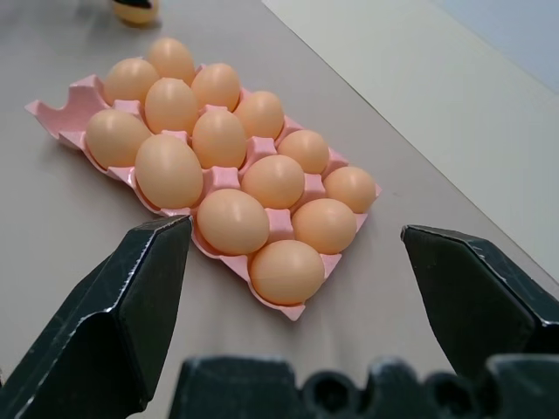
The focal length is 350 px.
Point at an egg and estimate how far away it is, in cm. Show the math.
Position in the image: (169, 181)
Edges: (169, 135), (169, 208)
Apparent span = 208 - 135 = 73 px
Actual span ≈ 4.5 cm
Depth = focal length * actual span / apparent span = 350 * 4.5 / 73 = 21.6 cm
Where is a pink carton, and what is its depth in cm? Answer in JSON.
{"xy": [65, 124], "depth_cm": 24.0}
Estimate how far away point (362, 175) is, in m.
0.260
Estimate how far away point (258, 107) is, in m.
0.269
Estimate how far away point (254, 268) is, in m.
0.204
